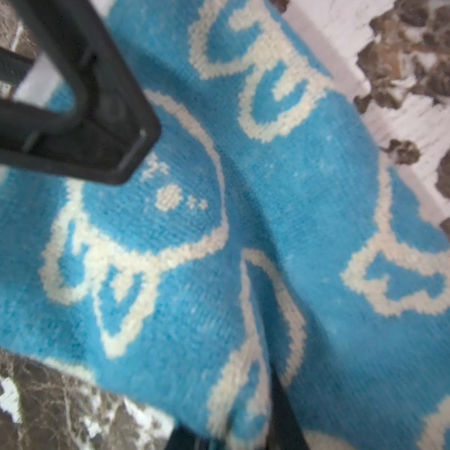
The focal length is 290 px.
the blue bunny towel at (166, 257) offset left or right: Left: 1.5 centimeters.
